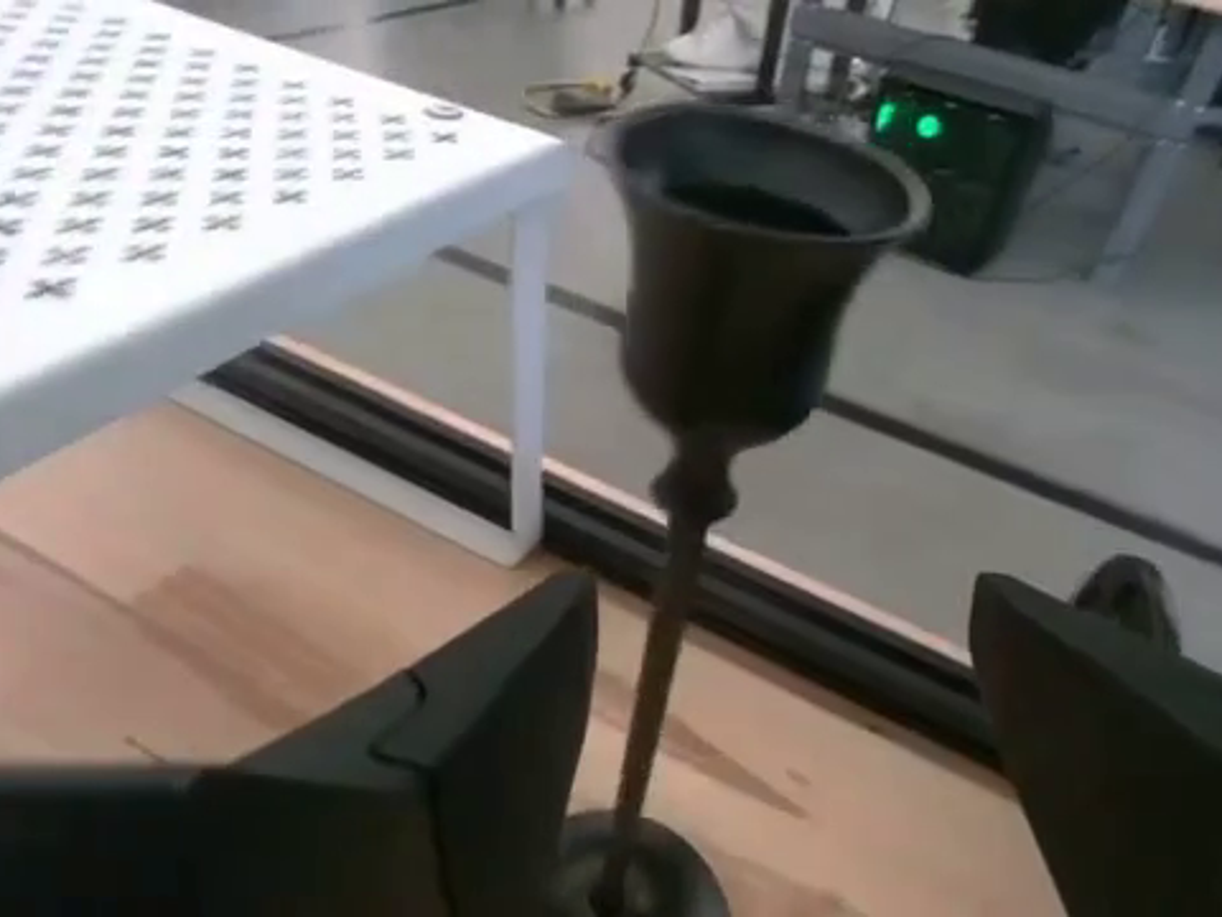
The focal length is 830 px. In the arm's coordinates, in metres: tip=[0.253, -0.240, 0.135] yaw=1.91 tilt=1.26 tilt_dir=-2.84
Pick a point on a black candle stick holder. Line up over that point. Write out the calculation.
Black candle stick holder: pixel (767, 205)
Where the gripper would land: (791, 604)
Gap right in the picture ≈ -0.010 m
Gap up in the picture ≈ 0.015 m
Picture right, in the arm's axes = (cos(yaw), sin(yaw)) = (cos(1.91), sin(1.91)) = (-0.333, 0.943)
Picture up, in the arm's axes = (-sin(yaw), cos(yaw)) = (-0.943, -0.333)
Move = gap right × picture right + gap up × picture up = -0.010 × (-0.333, 0.943) + 0.015 × (-0.943, -0.333) = (-0.011, -0.014) m
Goal = tip + move = (0.253, -0.240) + (-0.011, -0.014) = (0.242, -0.254) m
Length of the move = √((-0.011)² + (-0.014)²) = 0.018 m
Lined up already (within 0.02 m)? 0.018 < 0.02, so yes
